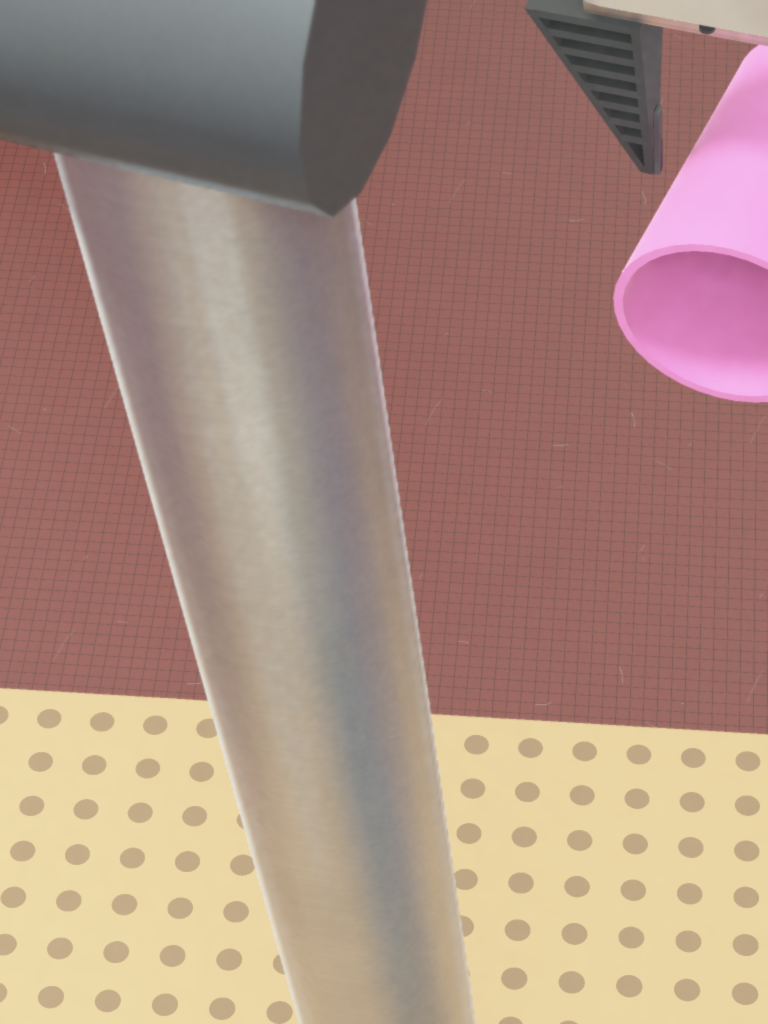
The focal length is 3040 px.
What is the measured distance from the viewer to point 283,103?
36.6 centimetres

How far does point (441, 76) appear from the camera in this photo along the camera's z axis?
108.93 inches

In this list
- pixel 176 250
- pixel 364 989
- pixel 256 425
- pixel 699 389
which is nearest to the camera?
pixel 176 250

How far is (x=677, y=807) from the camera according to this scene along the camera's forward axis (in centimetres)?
125.6

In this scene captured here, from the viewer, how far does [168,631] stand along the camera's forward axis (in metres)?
2.347

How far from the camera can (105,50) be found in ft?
1.213

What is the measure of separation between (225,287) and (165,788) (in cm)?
86.4

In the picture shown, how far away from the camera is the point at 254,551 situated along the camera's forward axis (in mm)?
479

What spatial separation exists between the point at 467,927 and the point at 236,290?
2.709 feet

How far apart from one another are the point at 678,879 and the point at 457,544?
117.5 centimetres

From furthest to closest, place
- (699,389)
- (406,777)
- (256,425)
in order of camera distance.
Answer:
1. (699,389)
2. (406,777)
3. (256,425)

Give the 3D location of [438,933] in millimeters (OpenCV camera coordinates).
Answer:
(11, 88, 632)

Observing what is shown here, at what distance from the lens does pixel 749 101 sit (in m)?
0.971

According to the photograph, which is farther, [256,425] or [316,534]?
[316,534]

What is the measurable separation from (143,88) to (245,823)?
0.822 ft

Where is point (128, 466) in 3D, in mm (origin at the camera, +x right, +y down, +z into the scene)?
(-206, -37, 2460)

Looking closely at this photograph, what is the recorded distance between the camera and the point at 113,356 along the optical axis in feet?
1.496

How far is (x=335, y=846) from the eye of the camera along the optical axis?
1.884 ft

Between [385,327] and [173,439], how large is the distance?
210.7 centimetres

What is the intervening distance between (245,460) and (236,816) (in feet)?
2.669

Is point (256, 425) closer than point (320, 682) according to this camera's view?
Yes

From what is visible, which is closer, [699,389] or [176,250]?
[176,250]

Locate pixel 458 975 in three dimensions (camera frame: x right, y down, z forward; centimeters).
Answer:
(1.6, 10.1, 66.4)
